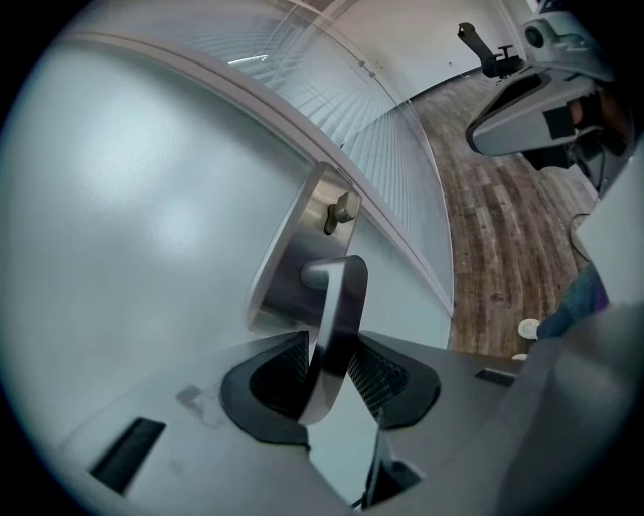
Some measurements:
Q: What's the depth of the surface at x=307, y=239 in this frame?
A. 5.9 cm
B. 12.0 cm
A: B. 12.0 cm
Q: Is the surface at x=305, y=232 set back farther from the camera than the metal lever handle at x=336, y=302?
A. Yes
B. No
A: A. Yes
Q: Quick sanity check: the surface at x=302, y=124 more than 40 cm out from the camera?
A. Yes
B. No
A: B. No
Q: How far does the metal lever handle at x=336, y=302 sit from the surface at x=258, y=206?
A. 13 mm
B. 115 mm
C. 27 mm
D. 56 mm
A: B. 115 mm
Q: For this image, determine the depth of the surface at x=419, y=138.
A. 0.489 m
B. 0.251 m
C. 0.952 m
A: C. 0.952 m
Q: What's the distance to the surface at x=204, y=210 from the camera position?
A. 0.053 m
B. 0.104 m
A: B. 0.104 m
